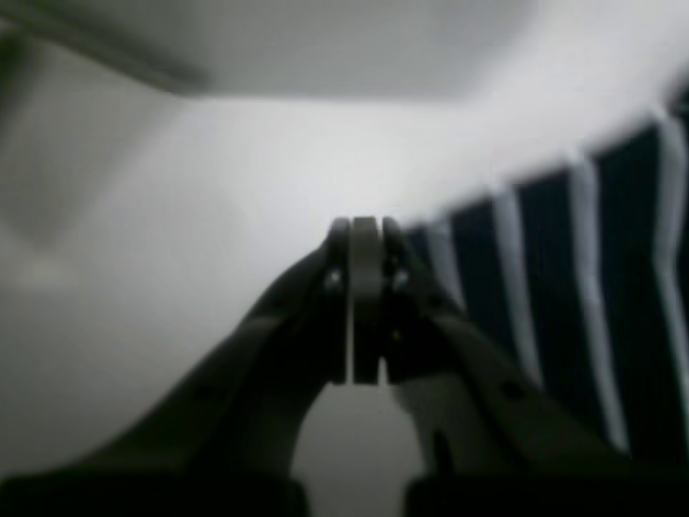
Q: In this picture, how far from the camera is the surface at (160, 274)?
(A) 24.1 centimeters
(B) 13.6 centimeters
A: (A) 24.1 centimeters
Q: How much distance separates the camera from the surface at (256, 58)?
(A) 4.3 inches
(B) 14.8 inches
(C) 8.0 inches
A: (C) 8.0 inches
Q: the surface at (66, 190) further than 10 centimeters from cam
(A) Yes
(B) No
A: (A) Yes
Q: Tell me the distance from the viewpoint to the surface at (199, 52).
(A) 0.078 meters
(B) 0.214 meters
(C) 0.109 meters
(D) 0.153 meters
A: (B) 0.214 meters
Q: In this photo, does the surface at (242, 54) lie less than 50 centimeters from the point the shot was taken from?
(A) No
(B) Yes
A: (B) Yes
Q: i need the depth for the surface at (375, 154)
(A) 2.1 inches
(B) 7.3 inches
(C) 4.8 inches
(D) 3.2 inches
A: (B) 7.3 inches
